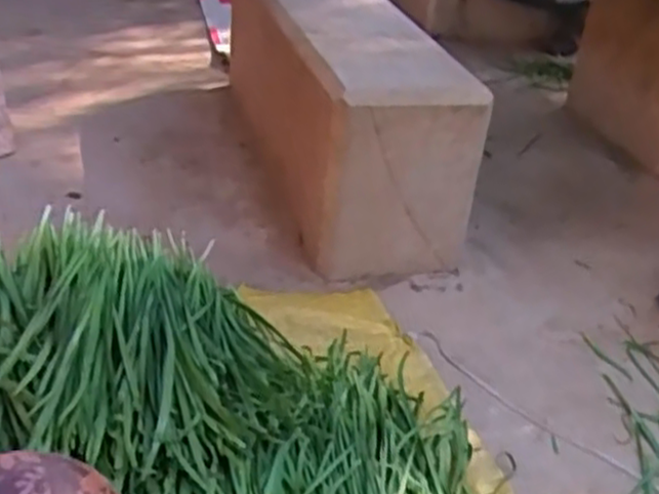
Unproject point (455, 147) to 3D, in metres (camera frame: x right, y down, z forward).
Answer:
(0.178, -0.141, 1.070)

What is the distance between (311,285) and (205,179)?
0.911 feet

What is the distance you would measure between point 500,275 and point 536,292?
6.6cm

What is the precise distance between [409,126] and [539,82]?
0.893 metres

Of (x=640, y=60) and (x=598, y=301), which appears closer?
(x=598, y=301)

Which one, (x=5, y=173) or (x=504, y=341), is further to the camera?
(x=5, y=173)

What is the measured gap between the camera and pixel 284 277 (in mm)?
1202

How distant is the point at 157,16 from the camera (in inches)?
76.56

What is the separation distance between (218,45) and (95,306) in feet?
3.552

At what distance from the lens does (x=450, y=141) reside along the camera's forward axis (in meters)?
1.064

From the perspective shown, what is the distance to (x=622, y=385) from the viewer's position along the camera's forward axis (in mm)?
1053

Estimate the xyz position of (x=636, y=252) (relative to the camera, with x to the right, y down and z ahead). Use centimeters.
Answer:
(53.0, 1.0, 129.4)

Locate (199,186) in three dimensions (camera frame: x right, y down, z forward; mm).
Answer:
(-219, -103, 1302)

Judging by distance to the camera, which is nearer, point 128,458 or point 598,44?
point 128,458

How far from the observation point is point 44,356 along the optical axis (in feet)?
2.521

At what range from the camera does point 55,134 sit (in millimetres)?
1413

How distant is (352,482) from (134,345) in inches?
10.17

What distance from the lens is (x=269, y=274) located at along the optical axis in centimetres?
121.7

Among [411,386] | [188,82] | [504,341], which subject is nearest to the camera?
[411,386]

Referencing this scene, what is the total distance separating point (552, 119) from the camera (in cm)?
161.2

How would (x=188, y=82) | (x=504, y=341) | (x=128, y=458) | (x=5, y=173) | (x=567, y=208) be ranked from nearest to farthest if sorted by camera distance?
(x=128, y=458), (x=504, y=341), (x=5, y=173), (x=567, y=208), (x=188, y=82)

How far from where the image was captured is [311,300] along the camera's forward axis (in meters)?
1.128

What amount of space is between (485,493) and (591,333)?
1.193 ft
